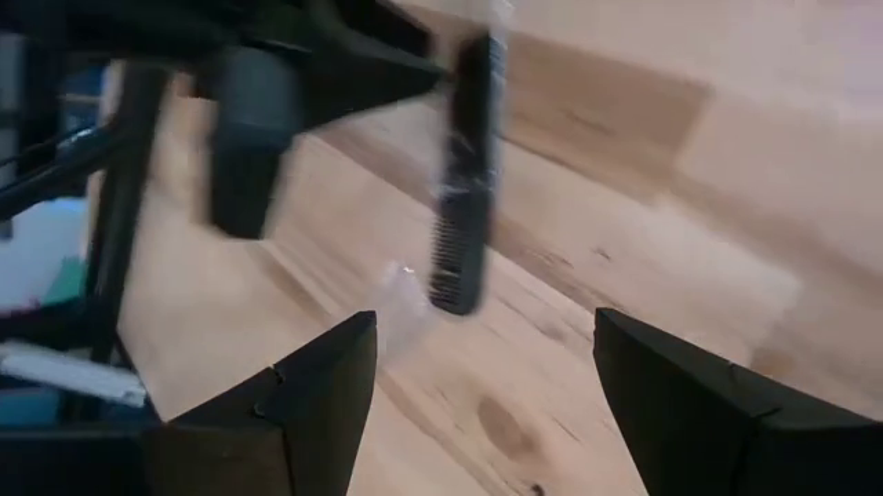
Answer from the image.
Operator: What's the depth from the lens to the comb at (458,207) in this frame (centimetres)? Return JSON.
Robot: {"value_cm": 21.1}
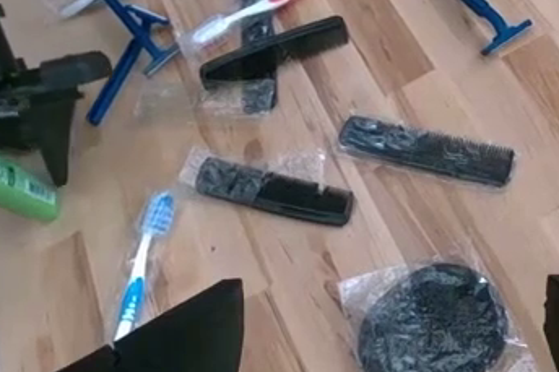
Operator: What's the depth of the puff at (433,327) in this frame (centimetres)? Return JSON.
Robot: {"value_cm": 32.5}
